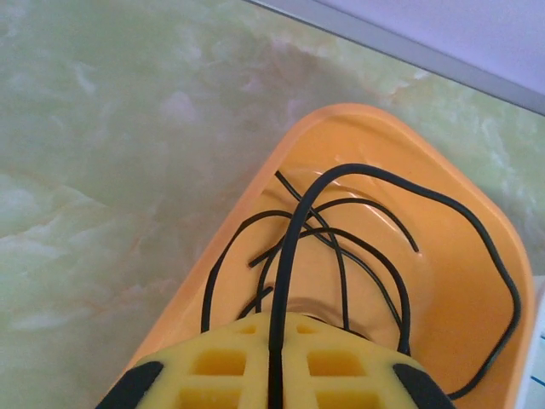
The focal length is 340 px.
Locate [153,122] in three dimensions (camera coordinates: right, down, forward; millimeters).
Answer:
(-66, -46, 186)

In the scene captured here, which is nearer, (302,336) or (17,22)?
(302,336)

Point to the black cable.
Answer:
(286, 256)

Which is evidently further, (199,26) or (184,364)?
(199,26)

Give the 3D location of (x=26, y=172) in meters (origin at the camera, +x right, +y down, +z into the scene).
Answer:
(-0.119, -0.015, 0.161)

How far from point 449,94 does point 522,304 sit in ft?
0.572

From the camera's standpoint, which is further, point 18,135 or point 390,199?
point 390,199

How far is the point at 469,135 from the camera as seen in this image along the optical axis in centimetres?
27.5

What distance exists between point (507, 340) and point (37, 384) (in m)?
0.230

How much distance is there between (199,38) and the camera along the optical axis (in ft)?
0.668

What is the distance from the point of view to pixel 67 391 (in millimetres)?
153

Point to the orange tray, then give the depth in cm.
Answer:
(460, 281), 20.8 cm

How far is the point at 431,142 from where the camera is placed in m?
0.258

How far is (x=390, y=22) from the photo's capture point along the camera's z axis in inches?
10.65

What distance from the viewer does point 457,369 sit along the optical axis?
18.5 centimetres

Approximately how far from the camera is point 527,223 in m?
0.282

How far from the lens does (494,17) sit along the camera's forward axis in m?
0.261

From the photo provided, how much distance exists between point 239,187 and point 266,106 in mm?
56

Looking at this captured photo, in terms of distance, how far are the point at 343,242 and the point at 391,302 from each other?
50 millimetres
